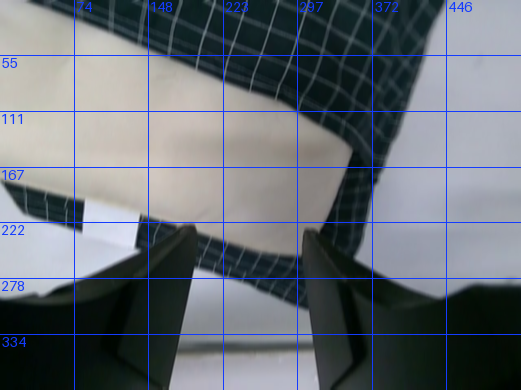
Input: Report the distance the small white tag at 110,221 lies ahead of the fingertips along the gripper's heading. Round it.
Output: ~0.10 m.
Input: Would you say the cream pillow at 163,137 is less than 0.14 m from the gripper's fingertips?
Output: Yes.
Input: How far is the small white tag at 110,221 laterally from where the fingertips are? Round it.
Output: Left by 0.14 m.
